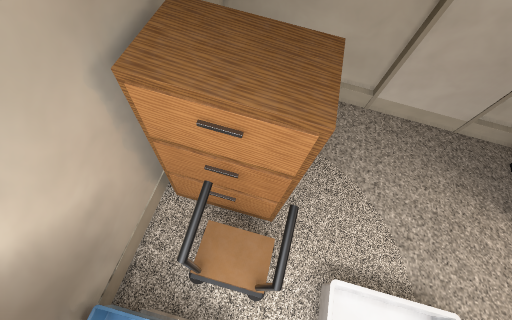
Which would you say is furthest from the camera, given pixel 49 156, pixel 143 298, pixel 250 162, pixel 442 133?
pixel 442 133

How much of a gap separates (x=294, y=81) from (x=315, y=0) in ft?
4.66

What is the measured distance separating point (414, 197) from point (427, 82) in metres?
1.02

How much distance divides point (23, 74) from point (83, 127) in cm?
28.5

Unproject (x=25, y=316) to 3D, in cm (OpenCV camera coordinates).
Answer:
(-84.9, 57.6, 89.4)

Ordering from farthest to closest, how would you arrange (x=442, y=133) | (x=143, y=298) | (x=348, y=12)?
1. (x=442, y=133)
2. (x=348, y=12)
3. (x=143, y=298)

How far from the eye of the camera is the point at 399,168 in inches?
89.04

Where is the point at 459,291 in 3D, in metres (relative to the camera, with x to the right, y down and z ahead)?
(1.513, 0.978, 1.805)

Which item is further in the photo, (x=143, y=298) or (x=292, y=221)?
(x=143, y=298)

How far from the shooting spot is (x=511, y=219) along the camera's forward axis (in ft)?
7.02

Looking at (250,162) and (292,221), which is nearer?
(292,221)

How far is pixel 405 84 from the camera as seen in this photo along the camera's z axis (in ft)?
7.28

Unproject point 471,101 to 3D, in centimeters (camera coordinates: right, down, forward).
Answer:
(195.3, -53.0, 220.0)

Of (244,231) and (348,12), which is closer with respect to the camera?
(244,231)

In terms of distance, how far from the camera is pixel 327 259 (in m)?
1.81

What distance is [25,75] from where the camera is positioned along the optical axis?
0.66m

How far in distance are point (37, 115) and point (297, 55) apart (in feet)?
2.92

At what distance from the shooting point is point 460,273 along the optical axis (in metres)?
1.87

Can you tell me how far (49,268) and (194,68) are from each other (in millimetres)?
954

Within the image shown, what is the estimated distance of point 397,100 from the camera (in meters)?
2.39

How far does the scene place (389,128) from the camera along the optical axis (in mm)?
2478

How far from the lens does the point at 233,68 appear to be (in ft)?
2.88

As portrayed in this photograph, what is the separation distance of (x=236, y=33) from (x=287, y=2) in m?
1.28
